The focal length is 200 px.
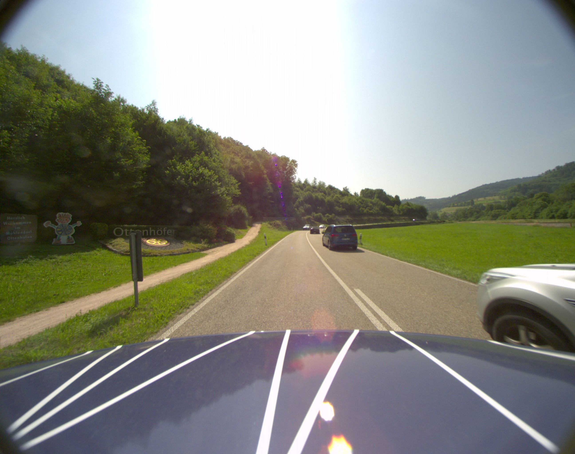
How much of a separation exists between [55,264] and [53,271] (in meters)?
0.91

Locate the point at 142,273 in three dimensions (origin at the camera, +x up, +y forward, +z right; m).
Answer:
(-1.88, 8.62, -6.26)

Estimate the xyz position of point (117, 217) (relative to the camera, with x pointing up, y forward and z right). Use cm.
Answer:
(107, 1825, -1550)

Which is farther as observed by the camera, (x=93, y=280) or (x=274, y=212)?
(x=274, y=212)

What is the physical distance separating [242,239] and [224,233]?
3468mm

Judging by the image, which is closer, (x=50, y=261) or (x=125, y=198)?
(x=50, y=261)

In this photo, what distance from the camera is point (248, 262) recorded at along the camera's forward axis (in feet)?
31.2

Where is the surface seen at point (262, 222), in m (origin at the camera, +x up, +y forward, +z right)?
(1.42, 44.55, -5.82)

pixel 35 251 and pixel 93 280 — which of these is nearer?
pixel 93 280

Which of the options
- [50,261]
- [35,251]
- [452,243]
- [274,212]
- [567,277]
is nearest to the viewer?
[567,277]

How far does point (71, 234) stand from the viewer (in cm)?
1130

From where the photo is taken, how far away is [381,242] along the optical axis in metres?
22.5

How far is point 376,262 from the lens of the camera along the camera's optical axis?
8.88 meters

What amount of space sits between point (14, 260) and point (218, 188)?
47.5 feet

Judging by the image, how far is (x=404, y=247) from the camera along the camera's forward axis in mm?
18312

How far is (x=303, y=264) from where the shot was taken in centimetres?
901

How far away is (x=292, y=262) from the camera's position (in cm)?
944

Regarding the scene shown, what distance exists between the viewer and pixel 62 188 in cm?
1375

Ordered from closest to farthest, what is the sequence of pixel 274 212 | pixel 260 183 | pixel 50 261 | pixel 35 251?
pixel 50 261 → pixel 35 251 → pixel 260 183 → pixel 274 212

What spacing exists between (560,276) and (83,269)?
19.0 m

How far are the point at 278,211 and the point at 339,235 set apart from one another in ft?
214

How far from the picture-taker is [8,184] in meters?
10.1

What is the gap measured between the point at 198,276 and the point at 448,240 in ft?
88.4
